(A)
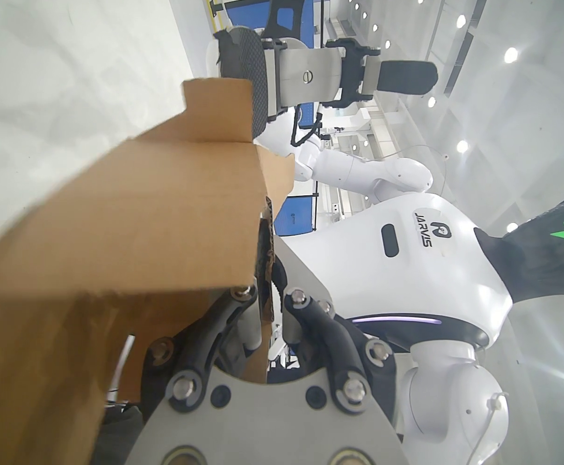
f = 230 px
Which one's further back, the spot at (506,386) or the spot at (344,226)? spot at (506,386)
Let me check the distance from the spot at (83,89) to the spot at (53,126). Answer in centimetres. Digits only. 8
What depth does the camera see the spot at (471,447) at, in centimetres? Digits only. 25
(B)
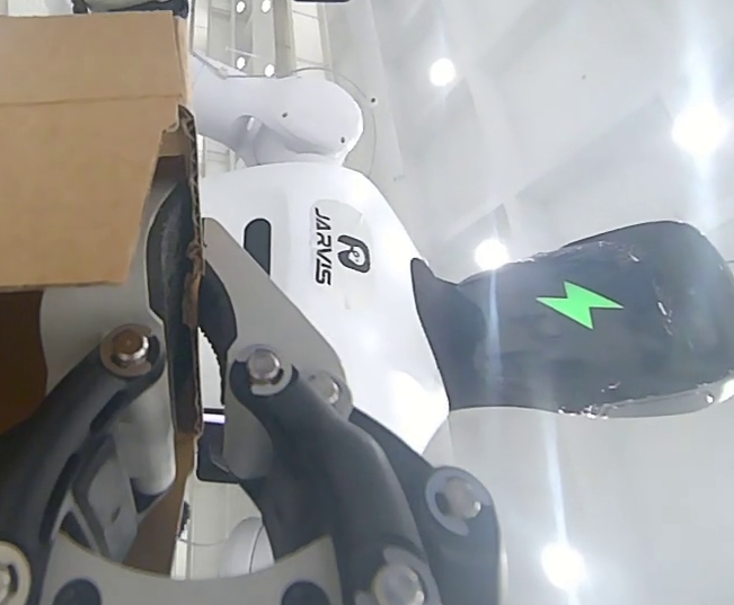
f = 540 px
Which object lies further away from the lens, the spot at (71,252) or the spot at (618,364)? spot at (618,364)
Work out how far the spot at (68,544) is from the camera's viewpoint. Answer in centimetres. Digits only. 6
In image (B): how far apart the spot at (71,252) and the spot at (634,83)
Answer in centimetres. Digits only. 462
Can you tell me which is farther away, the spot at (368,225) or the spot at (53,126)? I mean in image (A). spot at (368,225)
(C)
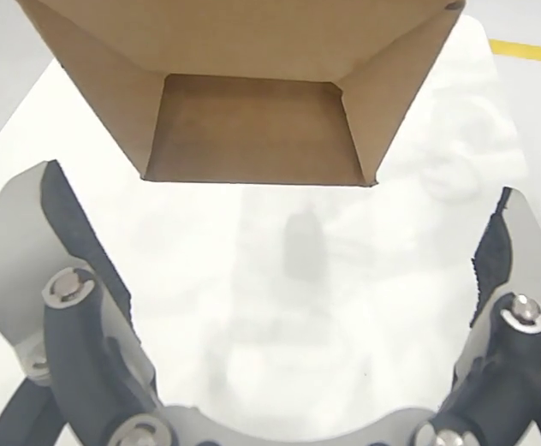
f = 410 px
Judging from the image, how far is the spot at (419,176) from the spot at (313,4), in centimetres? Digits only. 40
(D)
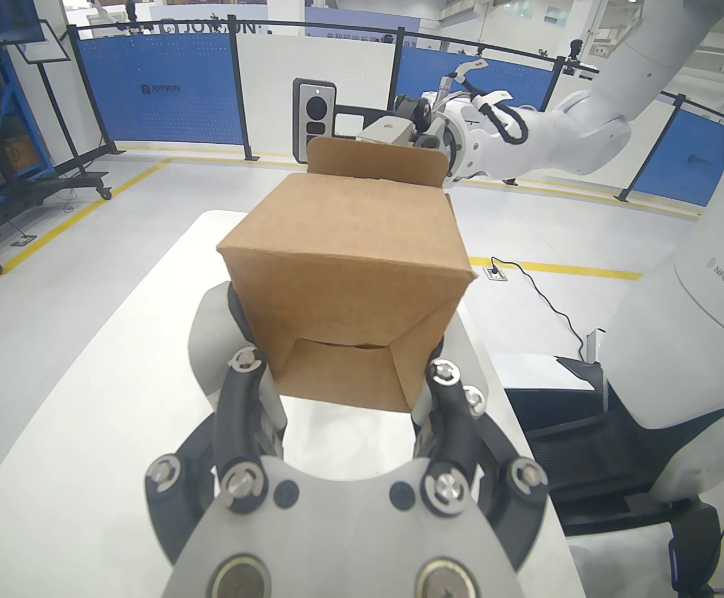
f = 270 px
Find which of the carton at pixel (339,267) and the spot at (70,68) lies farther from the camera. spot at (70,68)
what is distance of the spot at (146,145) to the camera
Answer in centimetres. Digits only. 282
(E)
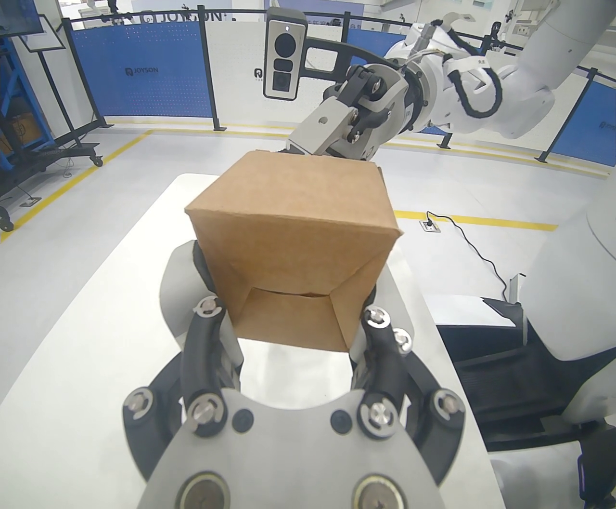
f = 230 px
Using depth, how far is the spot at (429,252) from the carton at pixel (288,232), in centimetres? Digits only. 161
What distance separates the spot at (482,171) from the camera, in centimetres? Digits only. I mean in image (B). 484
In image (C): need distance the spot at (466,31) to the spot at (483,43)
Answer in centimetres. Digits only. 3
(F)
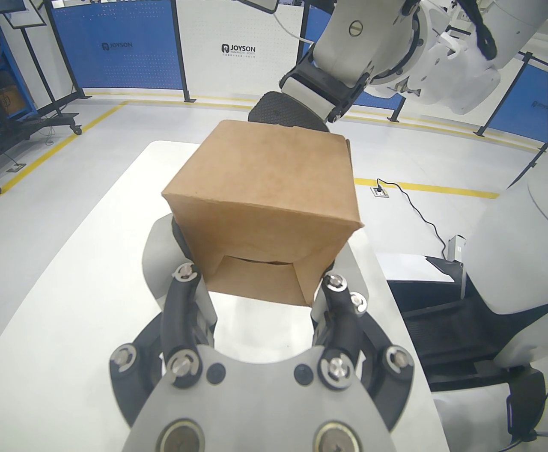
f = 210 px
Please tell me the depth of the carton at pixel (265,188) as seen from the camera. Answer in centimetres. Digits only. 9
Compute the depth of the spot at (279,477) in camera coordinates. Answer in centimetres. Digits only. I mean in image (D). 6
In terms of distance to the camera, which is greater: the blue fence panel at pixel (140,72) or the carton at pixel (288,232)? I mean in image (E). blue fence panel
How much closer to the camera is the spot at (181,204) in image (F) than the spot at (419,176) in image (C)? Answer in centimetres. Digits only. 35
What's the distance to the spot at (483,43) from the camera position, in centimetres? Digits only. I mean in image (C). 58
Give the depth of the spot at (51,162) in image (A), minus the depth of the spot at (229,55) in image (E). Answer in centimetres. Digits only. -210
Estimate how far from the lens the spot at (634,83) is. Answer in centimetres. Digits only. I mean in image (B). 405
